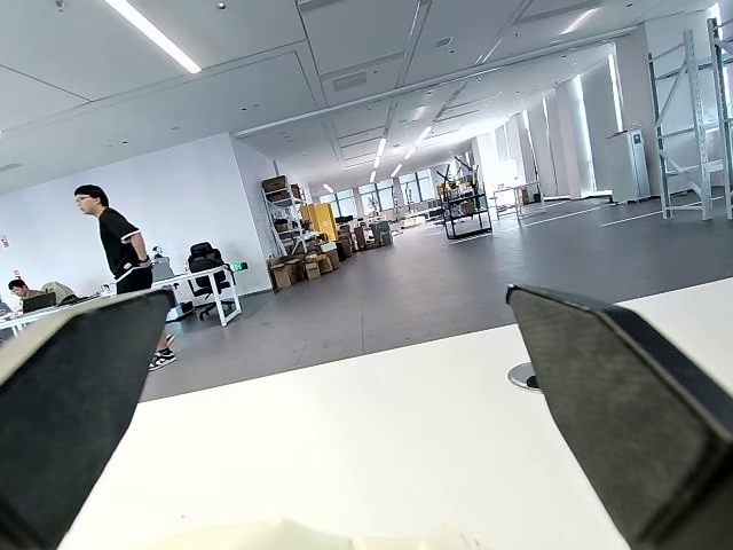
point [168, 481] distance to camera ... 33 cm
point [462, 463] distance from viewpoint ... 27 cm
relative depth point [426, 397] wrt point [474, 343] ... -12 cm
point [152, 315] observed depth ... 9 cm
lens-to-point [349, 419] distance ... 37 cm
